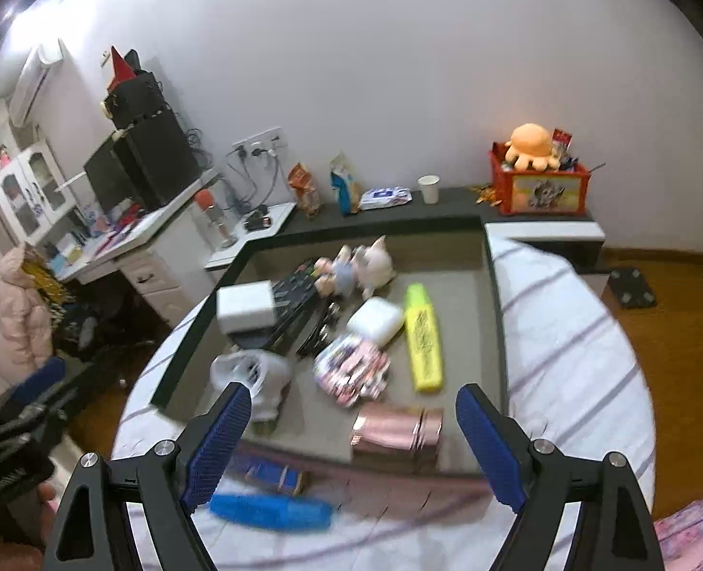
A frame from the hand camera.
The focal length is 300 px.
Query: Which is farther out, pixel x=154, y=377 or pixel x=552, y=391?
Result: pixel x=154, y=377
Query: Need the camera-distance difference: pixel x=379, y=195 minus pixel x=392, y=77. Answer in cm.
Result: roughly 26 cm
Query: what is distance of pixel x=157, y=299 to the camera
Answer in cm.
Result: roughly 105 cm
